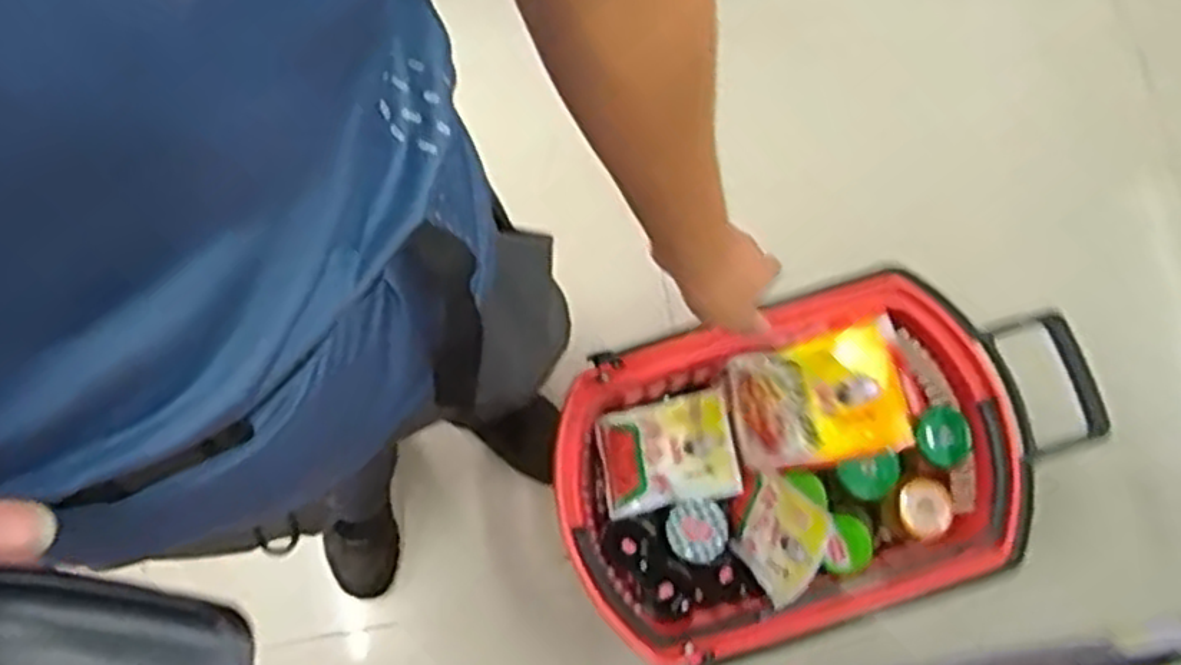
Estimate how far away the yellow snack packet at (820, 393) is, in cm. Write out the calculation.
Edges: (734, 425), (902, 383)
True span ≈ 16.6 cm
Apparent span = √((902 - 734)² + (425 - 383)²) = 173 px
Focal length ≈ 920 px
Distance = focal length · true span / apparent span = 920 · 16.6 / 173 = 88.3 cm
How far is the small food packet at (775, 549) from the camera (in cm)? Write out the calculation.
Edges: (732, 509), (815, 575)
True span ≈ 10.9 cm
Apparent span = √((815 - 732)² + (575 - 509)²) = 106 px
Distance = focal length · true span / apparent span = 920 · 10.9 / 106 = 94.6 cm
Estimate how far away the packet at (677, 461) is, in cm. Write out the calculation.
Edges: (602, 464), (733, 438)
True span ≈ 14.8 cm
Apparent span = √((733 - 602)² + (464 - 438)²) = 134 px
Distance = focal length · true span / apparent span = 920 · 14.8 / 134 = 101.6 cm
